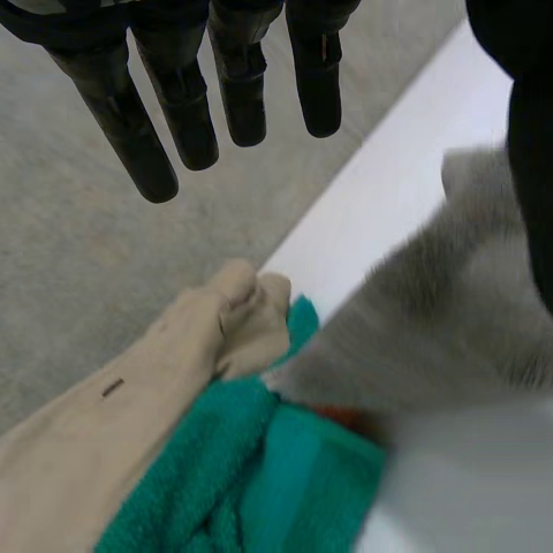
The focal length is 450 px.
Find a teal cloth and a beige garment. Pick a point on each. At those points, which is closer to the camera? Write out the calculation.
Teal cloth: at (254, 472), depth: about 21.7 cm
Beige garment: at (44, 490), depth: about 24.2 cm
Depths: 21.7 < 24.2
Closer to the camera: teal cloth
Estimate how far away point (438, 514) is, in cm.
17.7
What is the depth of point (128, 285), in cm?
50.4
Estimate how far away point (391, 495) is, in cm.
19.9
